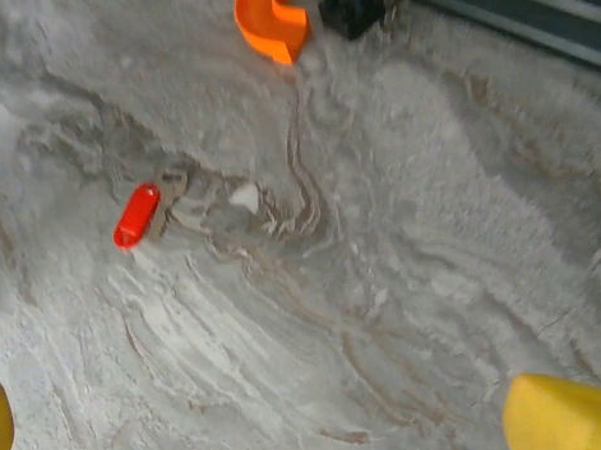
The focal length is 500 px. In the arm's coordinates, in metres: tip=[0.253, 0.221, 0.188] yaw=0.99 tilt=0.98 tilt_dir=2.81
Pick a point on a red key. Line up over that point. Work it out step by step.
Red key: at (142, 207)
Going straight down, the gripper lands at: (381, 447)
Offset right in the image ≈ -0.136 m
Offset up in the image ≈ 0.150 m
Image right, in the arm's axes = (cos(yaw), sin(yaw)) = (cos(0.99), sin(0.99)) = (0.549, 0.836)
Image up, in the arm's axes = (-sin(yaw), cos(yaw)) = (-0.836, 0.549)
Move = offset right × image right + offset up × image up = -0.136 × (0.549, 0.836) + 0.150 × (-0.836, 0.549) = (-0.200, -0.031) m
Target = tip + move = (0.253, 0.221) + (-0.200, -0.031) = (0.053, 0.190) m
Distance to move = √((-0.200)² + (-0.031)²) = 0.202 m
Lined up already (within 0.02 m)? 0.202 ≥ 0.02, so no
